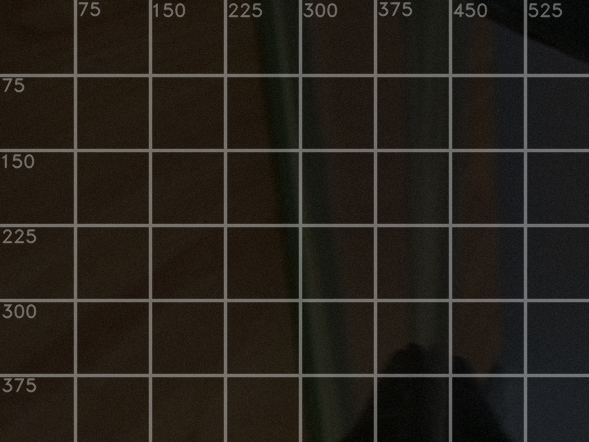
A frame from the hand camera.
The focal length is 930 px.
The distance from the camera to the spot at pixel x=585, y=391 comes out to 83.1 centimeters.
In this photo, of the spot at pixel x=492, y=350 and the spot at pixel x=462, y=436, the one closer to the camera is the spot at pixel x=462, y=436.
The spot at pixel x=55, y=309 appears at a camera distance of 26.8 centimeters.
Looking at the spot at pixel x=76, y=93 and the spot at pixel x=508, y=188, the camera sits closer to the spot at pixel x=76, y=93.
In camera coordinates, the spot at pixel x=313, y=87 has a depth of 39.4 centimeters.
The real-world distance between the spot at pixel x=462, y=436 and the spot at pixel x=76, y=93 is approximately 19.6 centimeters.
